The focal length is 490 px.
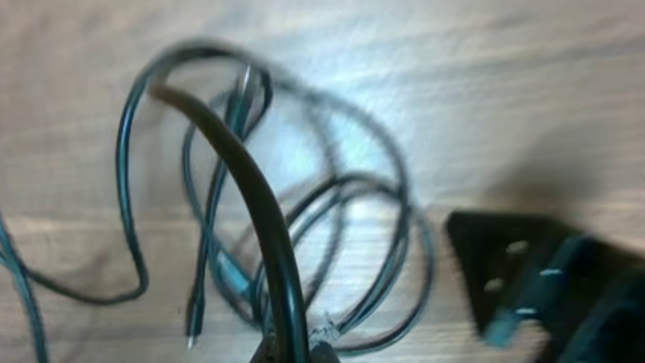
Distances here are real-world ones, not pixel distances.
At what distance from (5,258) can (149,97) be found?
0.410ft

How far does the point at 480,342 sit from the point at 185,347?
189mm

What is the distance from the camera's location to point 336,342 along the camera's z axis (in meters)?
0.310

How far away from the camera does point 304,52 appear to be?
0.978 feet

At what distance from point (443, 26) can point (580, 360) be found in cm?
20.4

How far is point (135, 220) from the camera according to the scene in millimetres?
286

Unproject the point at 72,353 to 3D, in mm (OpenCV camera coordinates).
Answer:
(-149, 102, 284)

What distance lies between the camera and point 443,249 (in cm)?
31.8

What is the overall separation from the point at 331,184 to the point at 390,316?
0.305ft

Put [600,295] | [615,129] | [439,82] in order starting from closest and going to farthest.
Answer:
1. [600,295]
2. [439,82]
3. [615,129]

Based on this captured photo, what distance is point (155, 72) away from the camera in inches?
11.20

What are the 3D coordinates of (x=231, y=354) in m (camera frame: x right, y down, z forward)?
(-0.056, 0.107, 0.300)

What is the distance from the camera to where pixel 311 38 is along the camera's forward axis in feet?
0.979

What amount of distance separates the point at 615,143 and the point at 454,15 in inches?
5.47

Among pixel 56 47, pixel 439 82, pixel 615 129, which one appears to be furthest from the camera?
pixel 615 129

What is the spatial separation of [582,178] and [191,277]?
0.260 metres

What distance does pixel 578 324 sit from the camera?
202 millimetres

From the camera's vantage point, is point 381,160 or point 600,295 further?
point 381,160

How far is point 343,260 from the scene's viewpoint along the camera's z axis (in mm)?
308

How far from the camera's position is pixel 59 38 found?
0.902 ft

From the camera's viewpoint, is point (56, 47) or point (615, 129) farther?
point (615, 129)

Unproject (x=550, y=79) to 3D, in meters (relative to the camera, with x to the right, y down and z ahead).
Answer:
(0.147, -0.066, 0.325)

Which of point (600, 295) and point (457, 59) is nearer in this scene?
point (600, 295)
